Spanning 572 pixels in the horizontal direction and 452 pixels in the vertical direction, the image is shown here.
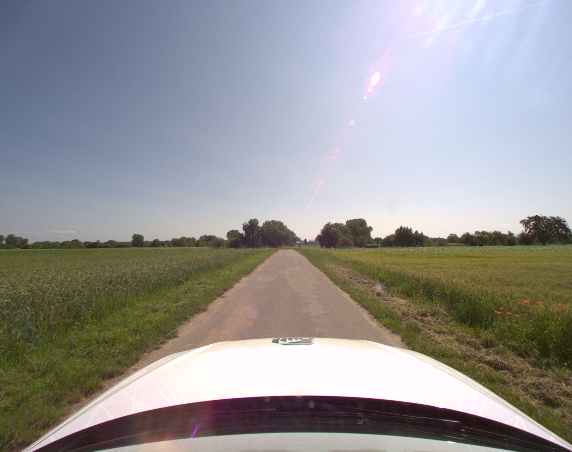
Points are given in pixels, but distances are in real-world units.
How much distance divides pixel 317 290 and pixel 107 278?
5.70 metres

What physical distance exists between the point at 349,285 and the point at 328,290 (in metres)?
0.73

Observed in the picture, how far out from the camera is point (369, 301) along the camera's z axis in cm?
594

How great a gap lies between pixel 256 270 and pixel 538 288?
11268mm

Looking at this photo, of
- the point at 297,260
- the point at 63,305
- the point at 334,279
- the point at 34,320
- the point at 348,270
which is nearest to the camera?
the point at 34,320

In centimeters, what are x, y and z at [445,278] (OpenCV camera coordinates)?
(428, 142, 673)

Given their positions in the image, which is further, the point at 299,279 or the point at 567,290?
the point at 299,279

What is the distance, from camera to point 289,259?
2196 centimetres

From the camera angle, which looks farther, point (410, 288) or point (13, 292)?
point (410, 288)

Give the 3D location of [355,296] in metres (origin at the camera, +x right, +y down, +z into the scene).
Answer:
(1.86, 1.88, 6.73)

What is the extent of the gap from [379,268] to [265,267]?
7.58m

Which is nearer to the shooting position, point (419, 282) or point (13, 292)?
point (13, 292)

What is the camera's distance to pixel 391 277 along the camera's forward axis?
8647 mm

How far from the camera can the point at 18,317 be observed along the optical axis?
4.30m

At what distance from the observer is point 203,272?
11.3 metres

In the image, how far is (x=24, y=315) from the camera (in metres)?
4.29

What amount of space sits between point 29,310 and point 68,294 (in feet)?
4.84

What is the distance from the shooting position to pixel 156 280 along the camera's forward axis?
25.5 ft

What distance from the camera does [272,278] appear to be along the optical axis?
10.7 metres

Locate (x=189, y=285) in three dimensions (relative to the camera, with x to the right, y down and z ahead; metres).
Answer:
(-3.24, 2.00, 8.53)

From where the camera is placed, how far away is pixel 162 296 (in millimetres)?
7101

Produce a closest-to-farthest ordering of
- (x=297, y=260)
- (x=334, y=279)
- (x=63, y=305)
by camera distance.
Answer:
1. (x=63, y=305)
2. (x=334, y=279)
3. (x=297, y=260)

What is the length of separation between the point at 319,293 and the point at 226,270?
6.80 metres
